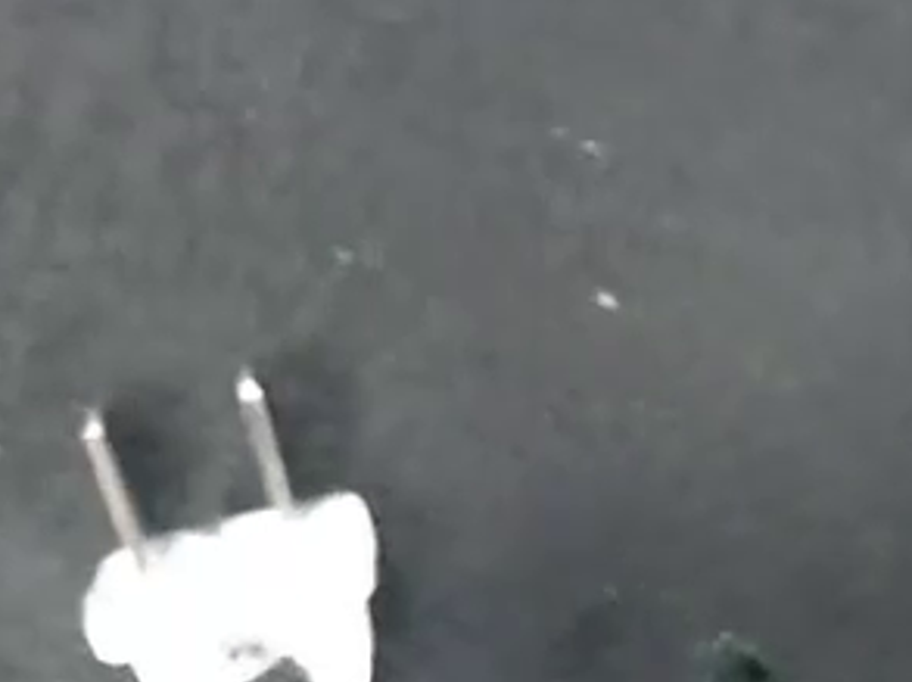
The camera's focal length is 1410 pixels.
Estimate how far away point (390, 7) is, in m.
0.11
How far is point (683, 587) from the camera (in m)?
0.12
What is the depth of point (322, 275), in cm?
11.3
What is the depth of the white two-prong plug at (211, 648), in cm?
12.2
